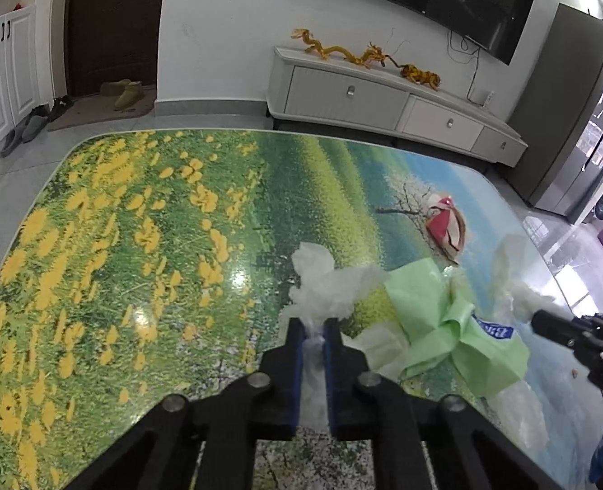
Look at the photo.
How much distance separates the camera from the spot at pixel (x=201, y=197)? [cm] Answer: It's 20.6cm away.
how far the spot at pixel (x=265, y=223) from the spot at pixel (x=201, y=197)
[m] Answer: It's about 0.057m.
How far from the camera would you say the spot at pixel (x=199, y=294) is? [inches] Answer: 6.0in from the camera.
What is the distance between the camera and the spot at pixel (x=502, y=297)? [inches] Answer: Approximately 5.8in.
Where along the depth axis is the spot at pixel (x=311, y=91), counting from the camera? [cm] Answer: Around 106.2cm.
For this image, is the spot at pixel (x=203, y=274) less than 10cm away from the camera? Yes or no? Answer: no
